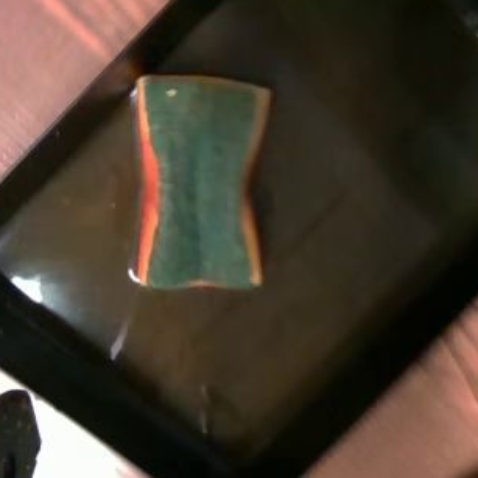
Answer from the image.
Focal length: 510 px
Measure the sponge at (200, 182) for me, longest side. Report lengths in cm. No need to be exact.
Answer: About 9 cm.
Jaw opening for the sponge at (200, 182) (cm)? No need to be exact.
Answer: About 5 cm.
Can you tell me which is farther away, the small rectangular tray at (463, 256) or the sponge at (200, 182)?
Answer: The small rectangular tray.
